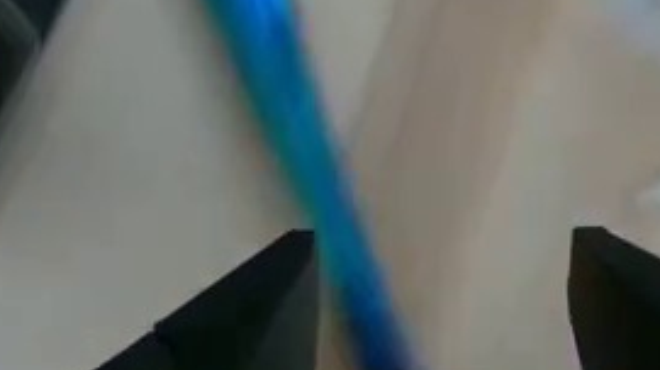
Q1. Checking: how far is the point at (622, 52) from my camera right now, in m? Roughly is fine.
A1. about 0.17 m

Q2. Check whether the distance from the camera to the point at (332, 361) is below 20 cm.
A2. yes

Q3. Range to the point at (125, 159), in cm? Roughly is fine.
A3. about 15 cm

